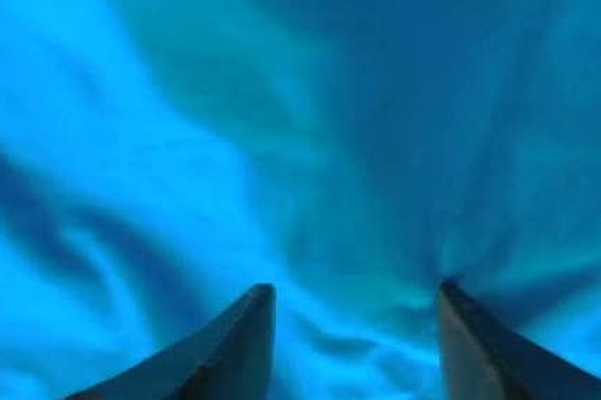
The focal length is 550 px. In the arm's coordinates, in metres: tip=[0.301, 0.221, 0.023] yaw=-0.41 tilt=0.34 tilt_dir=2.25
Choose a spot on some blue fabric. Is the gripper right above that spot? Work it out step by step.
Blue fabric: pixel (352, 95)
Spot straight below the gripper: (354, 297)
Offset right in the image ≈ -0.003 m
Offset up in the image ≈ 0.057 m
Image right, in the arm's axes = (cos(yaw), sin(yaw)) = (cos(-0.41), sin(-0.41)) = (0.917, -0.399)
Image up, in the arm's axes = (-sin(yaw), cos(yaw)) = (0.399, 0.917)
Move = offset right · image right + offset up · image up = -0.003 · (0.917, -0.399) + 0.057 · (0.399, 0.917) = (0.020, 0.053) m
Goal = tip + move = (0.301, 0.221) + (0.020, 0.053) = (0.321, 0.274) m
Length of the move = √(0.020² + 0.053²) = 0.057 m
Lined up (within 0.02 m)? 0.057 ≥ 0.02, so no
